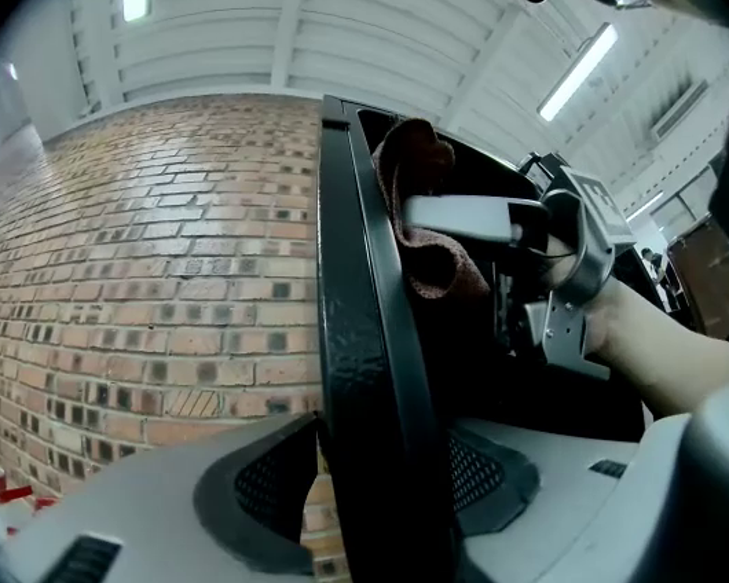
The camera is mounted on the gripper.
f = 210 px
The point at (183, 360) and the point at (356, 352): distance?
A) 43 centimetres
B) 30 centimetres
A)
Please tell me whether the point at (183, 360) or the point at (356, 352) is farther from the camera.
A) the point at (356, 352)
B) the point at (183, 360)
B)
How much is the distance from the point at (323, 283) to the point at (392, 356)?
A) 5 centimetres
B) 10 centimetres
A)
